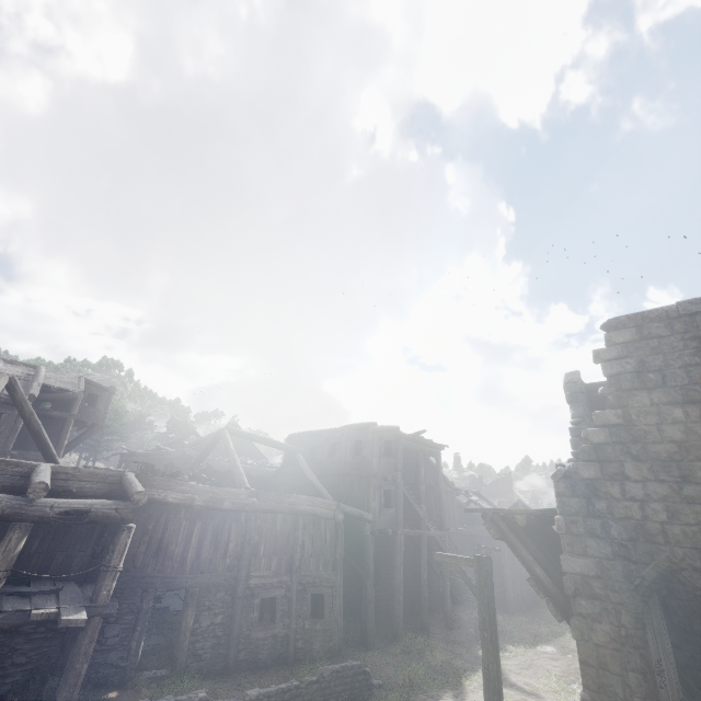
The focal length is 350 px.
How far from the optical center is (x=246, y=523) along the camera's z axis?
550 inches

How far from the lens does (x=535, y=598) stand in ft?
93.8

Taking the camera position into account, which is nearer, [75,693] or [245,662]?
[75,693]

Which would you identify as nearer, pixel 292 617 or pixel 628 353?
pixel 628 353

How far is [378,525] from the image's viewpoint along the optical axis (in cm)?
1906

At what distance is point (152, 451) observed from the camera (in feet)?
106

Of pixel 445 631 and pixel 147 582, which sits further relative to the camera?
pixel 445 631

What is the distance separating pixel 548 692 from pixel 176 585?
48.0 ft

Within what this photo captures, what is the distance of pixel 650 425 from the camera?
8.12 meters

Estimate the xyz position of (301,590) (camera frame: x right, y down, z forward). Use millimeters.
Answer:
(-2044, 10080, 14695)

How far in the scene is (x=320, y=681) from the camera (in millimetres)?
10906

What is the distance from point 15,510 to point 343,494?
1540 cm

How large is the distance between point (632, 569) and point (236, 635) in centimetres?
1250

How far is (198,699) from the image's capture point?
8531mm

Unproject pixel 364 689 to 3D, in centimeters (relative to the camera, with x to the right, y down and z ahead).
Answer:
(47, 1152, 1191)

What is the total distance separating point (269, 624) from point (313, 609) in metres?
3.30

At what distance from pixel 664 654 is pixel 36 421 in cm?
2157

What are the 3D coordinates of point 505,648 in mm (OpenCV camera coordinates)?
(8187, 15767, 18516)

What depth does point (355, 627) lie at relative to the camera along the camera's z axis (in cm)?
1822

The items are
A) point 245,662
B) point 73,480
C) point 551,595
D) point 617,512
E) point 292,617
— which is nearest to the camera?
point 617,512

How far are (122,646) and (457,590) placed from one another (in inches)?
868

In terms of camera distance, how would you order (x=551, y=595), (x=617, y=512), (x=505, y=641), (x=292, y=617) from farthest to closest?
(x=505, y=641) > (x=292, y=617) > (x=551, y=595) > (x=617, y=512)

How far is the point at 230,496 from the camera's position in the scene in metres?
13.9
